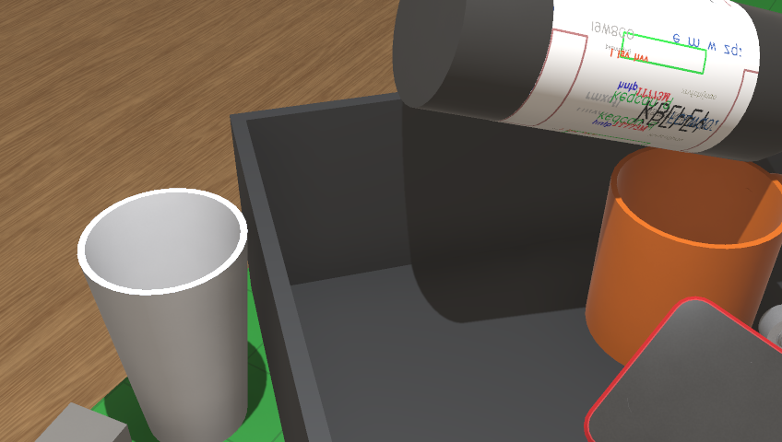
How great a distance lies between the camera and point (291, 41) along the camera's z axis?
2690mm

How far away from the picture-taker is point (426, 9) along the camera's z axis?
0.389m

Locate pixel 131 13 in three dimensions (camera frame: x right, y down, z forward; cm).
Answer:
(-82.0, -65.7, 283.4)

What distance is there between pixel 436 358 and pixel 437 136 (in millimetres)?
120

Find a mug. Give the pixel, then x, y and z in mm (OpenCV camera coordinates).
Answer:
[669, 263], at (133, 20, 427)

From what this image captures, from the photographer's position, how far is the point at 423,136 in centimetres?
48.7

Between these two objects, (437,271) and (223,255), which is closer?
(223,255)

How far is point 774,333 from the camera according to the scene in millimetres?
453

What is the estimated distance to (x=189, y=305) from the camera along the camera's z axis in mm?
369

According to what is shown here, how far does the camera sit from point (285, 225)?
0.499m

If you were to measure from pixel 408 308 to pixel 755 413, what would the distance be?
0.225 meters

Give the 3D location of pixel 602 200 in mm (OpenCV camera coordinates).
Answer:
(130, -13, 553)

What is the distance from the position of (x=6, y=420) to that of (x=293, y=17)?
1627 millimetres

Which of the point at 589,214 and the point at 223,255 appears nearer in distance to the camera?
the point at 223,255

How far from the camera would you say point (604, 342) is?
486mm

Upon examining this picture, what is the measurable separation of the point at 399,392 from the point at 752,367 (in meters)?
0.188

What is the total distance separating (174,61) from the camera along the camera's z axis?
2593 millimetres

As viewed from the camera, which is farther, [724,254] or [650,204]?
[650,204]
